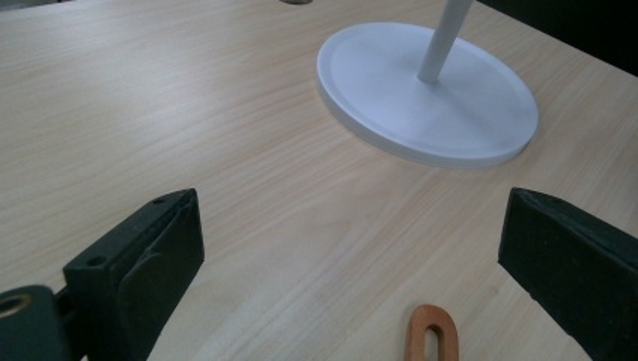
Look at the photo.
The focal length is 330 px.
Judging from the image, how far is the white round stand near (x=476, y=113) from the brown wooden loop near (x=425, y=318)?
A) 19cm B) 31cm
A
